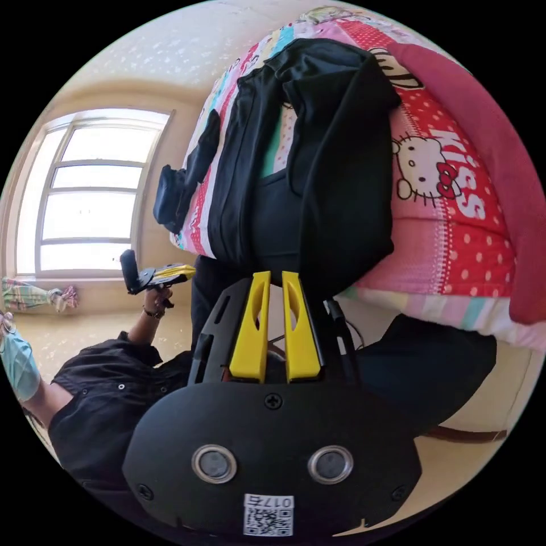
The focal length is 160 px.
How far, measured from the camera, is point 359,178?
149 millimetres

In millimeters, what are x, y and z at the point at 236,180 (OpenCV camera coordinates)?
(-91, -239, 339)

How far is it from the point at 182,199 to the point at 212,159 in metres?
0.28

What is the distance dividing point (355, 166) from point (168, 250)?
1762 millimetres

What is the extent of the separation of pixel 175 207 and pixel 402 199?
87.8 centimetres

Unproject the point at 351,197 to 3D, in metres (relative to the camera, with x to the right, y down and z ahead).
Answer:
(0.089, -0.095, 0.158)

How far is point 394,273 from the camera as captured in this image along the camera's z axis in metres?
0.16

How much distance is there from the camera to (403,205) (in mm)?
133

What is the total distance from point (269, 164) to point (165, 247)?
1.59m

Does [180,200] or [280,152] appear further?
[180,200]

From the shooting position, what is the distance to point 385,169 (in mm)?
131

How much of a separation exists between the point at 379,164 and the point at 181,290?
1887 millimetres

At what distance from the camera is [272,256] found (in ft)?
0.96

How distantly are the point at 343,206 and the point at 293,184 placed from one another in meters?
0.10

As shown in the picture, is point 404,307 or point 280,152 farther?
point 280,152

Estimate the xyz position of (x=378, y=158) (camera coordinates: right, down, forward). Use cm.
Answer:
(12.2, -14.2, 13.1)

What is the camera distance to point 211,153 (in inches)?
18.26

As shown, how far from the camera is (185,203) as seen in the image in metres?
0.66

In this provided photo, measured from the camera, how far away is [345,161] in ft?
0.49

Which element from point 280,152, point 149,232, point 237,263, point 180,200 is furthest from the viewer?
point 149,232

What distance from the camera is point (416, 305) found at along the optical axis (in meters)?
0.15

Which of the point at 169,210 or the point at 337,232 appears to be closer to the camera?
the point at 337,232

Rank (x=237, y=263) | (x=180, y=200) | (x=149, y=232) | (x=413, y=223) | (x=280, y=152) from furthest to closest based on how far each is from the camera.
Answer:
(x=149, y=232) > (x=180, y=200) > (x=237, y=263) > (x=280, y=152) > (x=413, y=223)
